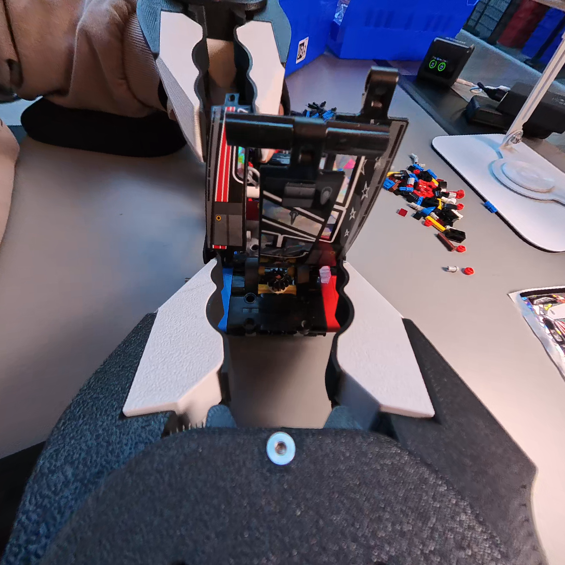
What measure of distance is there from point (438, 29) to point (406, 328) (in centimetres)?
75.3

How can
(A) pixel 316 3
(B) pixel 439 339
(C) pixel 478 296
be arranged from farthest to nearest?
(A) pixel 316 3
(C) pixel 478 296
(B) pixel 439 339

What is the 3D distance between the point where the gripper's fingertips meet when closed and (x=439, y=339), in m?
0.14

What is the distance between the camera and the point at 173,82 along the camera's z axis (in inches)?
5.25

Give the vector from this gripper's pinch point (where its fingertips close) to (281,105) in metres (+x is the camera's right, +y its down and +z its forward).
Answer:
(-0.001, -0.125, 0.034)

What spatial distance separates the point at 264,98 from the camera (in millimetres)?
139

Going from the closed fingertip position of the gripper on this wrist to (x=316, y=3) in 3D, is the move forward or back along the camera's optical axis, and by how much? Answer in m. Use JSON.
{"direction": "forward", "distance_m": 0.240}

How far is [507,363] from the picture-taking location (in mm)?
185

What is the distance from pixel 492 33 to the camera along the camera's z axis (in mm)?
3478

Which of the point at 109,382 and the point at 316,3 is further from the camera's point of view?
the point at 316,3

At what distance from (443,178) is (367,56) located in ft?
1.36

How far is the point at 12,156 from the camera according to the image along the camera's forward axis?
0.24 metres

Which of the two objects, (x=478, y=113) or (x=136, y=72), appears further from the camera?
(x=478, y=113)

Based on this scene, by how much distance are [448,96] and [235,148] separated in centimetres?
57.2

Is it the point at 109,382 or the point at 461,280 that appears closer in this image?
the point at 109,382

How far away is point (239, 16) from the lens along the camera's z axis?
15.7 centimetres

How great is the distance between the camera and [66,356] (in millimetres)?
159

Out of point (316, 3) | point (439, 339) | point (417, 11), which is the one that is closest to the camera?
point (439, 339)

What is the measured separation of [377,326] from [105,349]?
17.8 centimetres

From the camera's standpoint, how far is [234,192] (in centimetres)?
12.2

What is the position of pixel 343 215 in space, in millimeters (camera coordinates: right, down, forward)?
(27, -30, 106)

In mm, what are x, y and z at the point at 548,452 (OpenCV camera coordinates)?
(174, 111, 155)

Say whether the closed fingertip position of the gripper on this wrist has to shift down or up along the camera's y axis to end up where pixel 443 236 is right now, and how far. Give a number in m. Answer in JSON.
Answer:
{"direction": "up", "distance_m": 0.034}

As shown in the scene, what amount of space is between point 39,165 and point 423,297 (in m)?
0.41

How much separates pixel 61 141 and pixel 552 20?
18.191 feet

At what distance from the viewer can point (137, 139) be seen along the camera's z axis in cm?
26.9

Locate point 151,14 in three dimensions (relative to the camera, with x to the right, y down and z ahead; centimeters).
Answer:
(-8.0, -16.4, 14.5)
